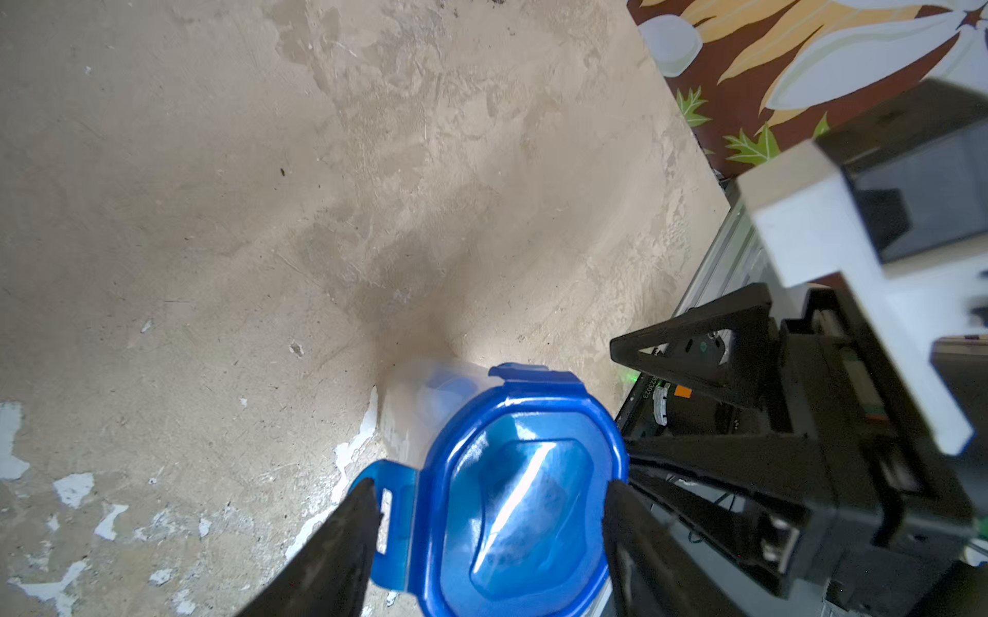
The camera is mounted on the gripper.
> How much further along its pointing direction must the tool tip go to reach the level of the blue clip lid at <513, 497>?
1.4 centimeters
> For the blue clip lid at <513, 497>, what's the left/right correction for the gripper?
Right 0.7 centimeters
